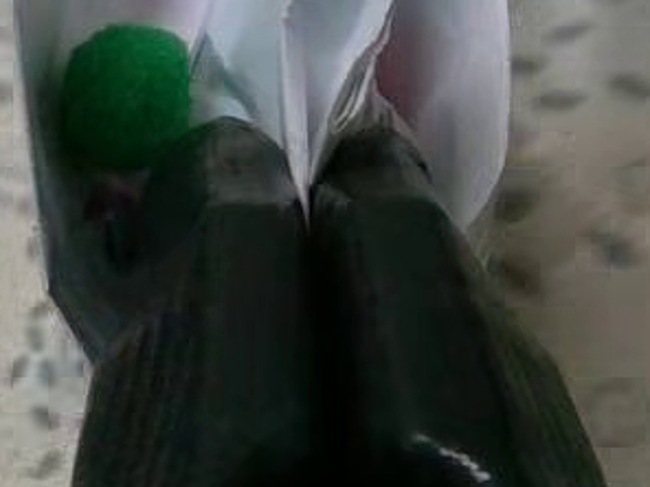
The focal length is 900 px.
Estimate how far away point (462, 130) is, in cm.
11.3
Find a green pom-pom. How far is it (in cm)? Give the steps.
Pixel: (126, 93)
Endpoints: (125, 25), (125, 172)
Apparent size = 172 - 25 = 147 px
Actual size ~ 1.7 cm
Distance from the camera = focal length * actual size / apparent size = 900 * 1.7 / 147 = 10.4 cm
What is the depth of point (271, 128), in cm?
9.6
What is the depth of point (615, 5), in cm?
18.7
